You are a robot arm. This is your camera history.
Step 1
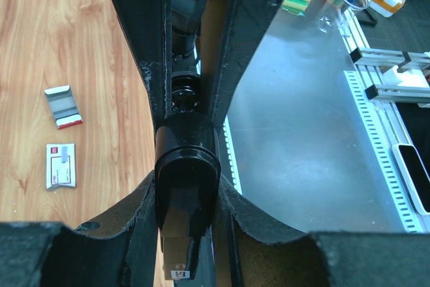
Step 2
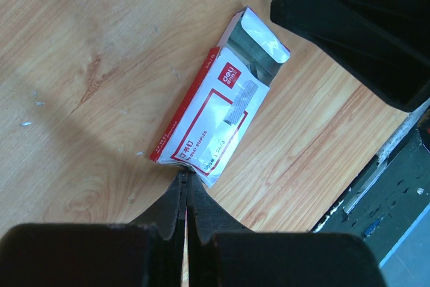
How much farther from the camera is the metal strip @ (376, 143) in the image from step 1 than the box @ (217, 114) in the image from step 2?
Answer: 436 mm
